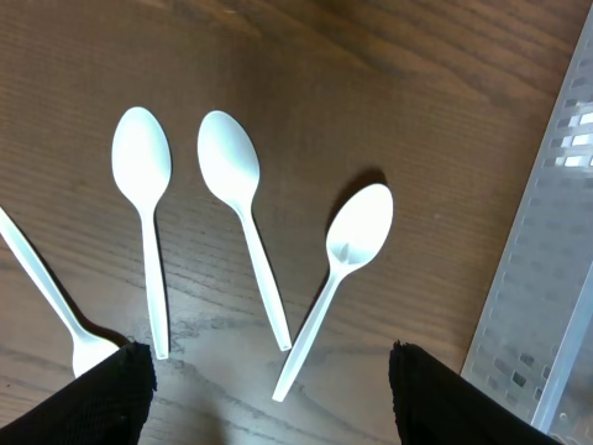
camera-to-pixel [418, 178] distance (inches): 11.1
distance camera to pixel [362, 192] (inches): 10.3
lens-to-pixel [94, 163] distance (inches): 9.9
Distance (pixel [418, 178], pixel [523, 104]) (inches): 3.5
